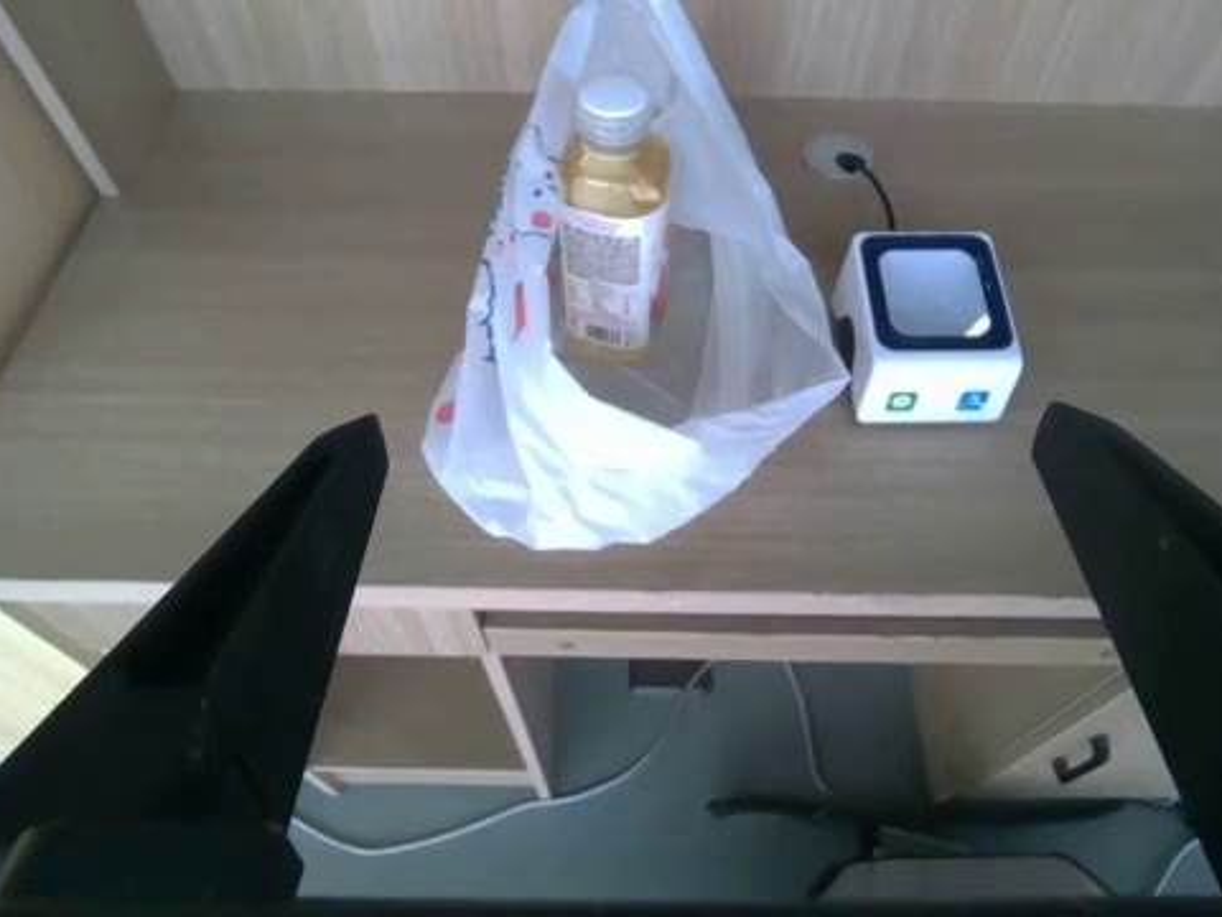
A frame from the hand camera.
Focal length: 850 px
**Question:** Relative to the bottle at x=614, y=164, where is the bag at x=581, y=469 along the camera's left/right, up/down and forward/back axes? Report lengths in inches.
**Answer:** 0.6 in to the left / 6.5 in down / 1.1 in back

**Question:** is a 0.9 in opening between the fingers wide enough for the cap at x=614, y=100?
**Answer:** no

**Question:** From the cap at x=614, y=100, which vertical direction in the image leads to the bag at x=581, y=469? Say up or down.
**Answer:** down

